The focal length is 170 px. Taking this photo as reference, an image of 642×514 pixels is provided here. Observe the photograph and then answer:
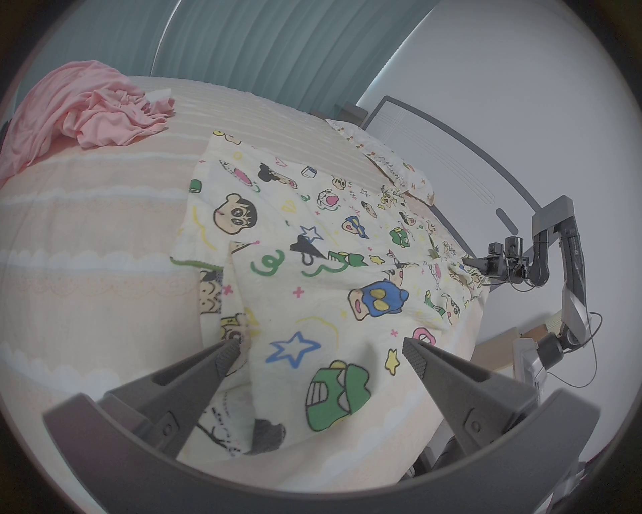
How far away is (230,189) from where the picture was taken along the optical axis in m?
0.159

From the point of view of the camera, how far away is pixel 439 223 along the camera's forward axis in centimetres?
74.2

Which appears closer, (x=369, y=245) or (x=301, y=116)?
(x=369, y=245)

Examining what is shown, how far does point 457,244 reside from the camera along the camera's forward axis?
703mm

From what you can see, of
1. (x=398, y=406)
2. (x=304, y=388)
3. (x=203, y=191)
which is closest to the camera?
(x=304, y=388)

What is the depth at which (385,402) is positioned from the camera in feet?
0.345

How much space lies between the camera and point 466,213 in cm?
73.0

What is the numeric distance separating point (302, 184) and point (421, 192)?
0.764m

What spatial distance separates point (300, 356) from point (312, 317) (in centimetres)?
2.6

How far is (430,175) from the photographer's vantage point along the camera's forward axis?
871mm

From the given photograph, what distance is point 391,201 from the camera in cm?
40.9

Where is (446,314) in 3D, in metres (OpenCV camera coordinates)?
(0.174, 0.080, 0.200)

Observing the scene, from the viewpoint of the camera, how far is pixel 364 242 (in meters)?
0.234

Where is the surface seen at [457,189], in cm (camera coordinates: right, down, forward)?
(75.9, -37.3, 75.7)

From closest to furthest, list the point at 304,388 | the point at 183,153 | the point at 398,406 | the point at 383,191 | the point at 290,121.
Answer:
the point at 304,388, the point at 398,406, the point at 183,153, the point at 383,191, the point at 290,121

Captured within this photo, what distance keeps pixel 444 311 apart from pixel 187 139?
17.68 inches

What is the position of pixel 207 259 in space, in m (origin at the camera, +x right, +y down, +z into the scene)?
(-0.079, 0.001, 0.109)

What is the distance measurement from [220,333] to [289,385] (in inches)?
1.91

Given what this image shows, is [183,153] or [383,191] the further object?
[383,191]

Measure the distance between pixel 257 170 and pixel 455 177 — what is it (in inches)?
41.72

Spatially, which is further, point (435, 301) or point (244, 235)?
point (435, 301)

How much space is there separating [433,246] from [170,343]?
1.608 feet

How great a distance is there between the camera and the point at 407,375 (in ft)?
0.427
